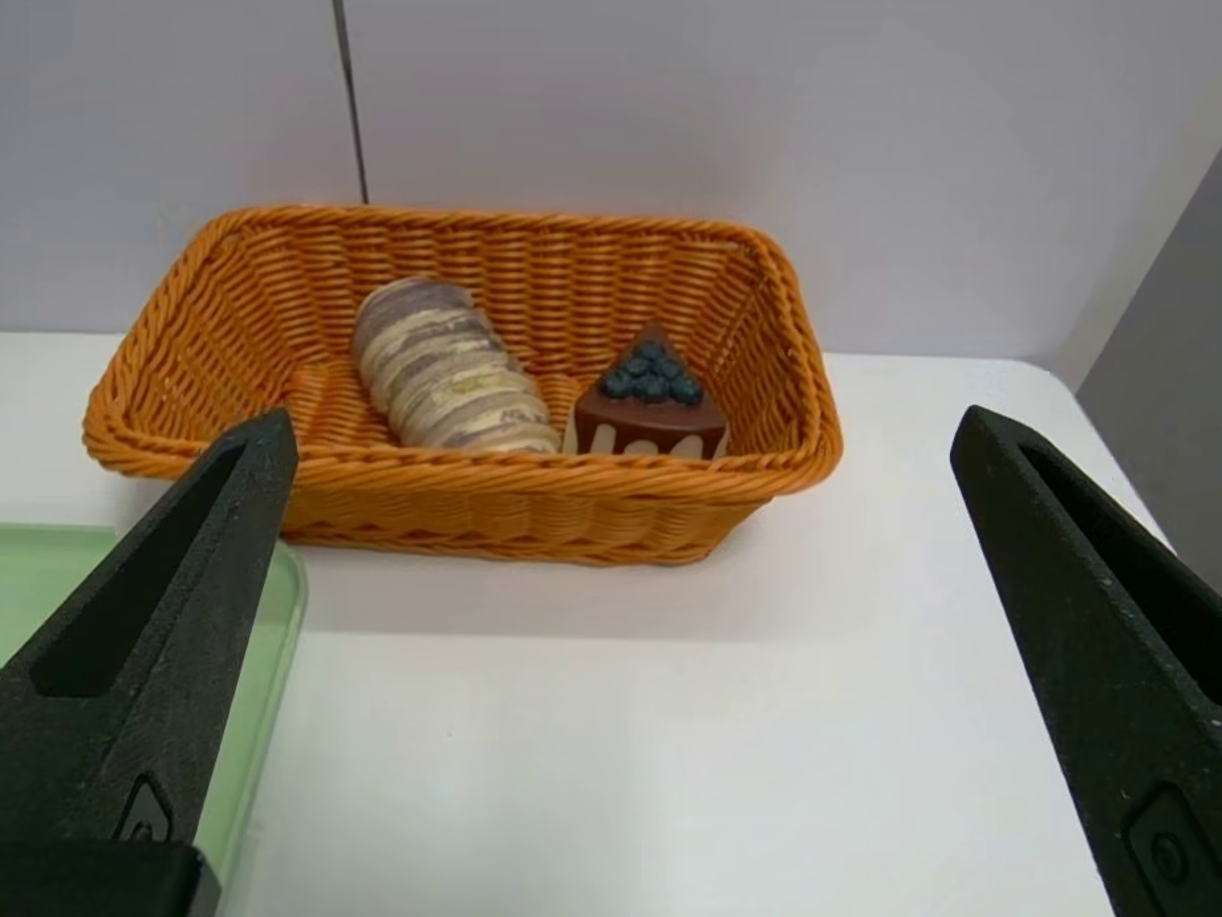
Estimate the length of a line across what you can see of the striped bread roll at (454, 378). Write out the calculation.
Real size ≈ 6.9 cm
Edges: (389, 426), (504, 343)
Size in pixels = √((504 − 389)² + (426 − 343)²) = 142 px
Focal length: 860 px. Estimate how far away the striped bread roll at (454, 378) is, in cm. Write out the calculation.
Depth = focal length × real size ÷ size in pixels = 860 × 6.9 ÷ 142 = 41.8 cm
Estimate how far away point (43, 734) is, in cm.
6.8
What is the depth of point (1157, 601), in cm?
8.6
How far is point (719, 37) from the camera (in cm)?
40.2
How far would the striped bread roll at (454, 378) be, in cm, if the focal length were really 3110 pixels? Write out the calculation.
Depth = focal length × real size ÷ size in pixels = 3110 × 6.9 ÷ 142 = 151.1 cm
